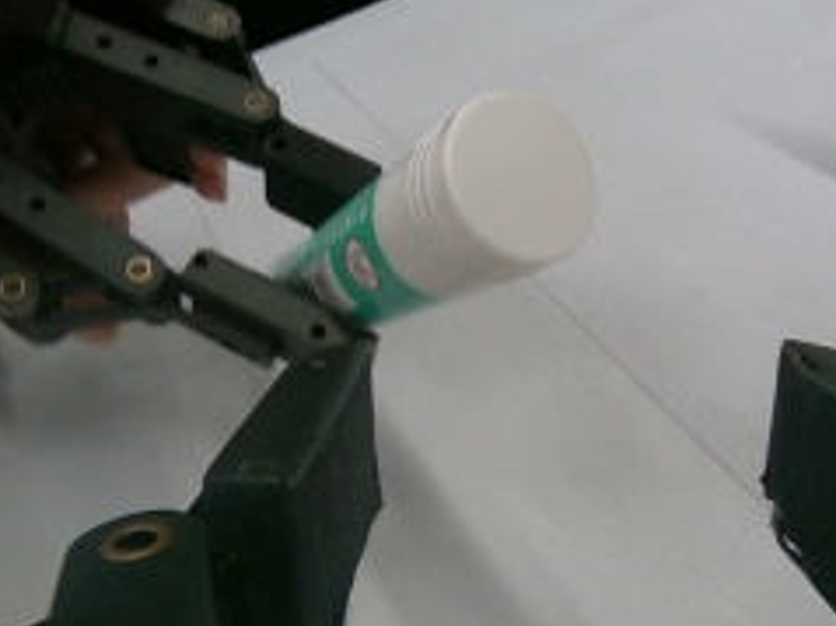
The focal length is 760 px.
Query: To pick up the glue stick at pixel (x=477, y=208), how wide is it across (inches)?
Result: 1 inch
